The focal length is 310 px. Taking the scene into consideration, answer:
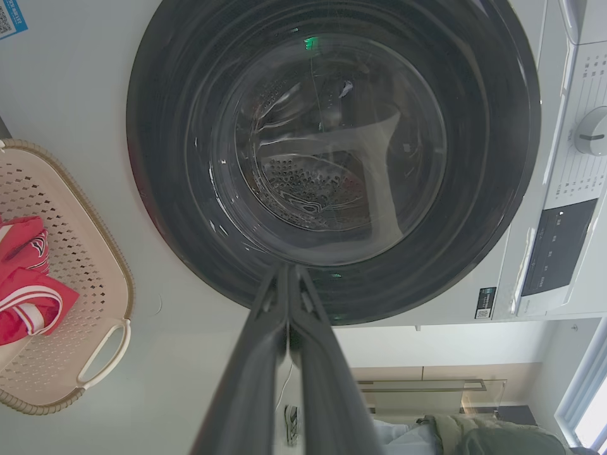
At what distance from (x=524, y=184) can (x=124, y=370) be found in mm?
768

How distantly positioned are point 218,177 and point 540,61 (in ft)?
1.272

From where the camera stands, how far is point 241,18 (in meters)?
0.311

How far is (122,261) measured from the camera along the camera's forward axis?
43.8 cm

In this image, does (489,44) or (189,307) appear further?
(189,307)

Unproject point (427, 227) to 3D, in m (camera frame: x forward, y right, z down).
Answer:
(0.399, 0.159, 0.001)

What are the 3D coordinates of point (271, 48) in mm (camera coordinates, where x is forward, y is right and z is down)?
(349, -36, -200)

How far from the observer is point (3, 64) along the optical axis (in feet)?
1.116

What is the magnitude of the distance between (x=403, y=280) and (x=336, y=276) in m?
0.093

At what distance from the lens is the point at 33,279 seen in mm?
359

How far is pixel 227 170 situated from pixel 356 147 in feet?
0.593

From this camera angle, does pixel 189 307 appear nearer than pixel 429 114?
No

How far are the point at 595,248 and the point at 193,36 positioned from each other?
57.5cm

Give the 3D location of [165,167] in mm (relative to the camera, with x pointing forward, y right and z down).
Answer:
(362, -164, -72)

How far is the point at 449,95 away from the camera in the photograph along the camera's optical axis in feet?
1.090

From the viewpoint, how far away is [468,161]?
0.346 m

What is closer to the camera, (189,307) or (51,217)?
(51,217)

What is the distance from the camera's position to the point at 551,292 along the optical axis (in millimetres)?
457

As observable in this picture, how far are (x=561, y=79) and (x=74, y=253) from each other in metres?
0.616

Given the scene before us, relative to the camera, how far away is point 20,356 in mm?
377

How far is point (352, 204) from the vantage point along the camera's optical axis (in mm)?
448
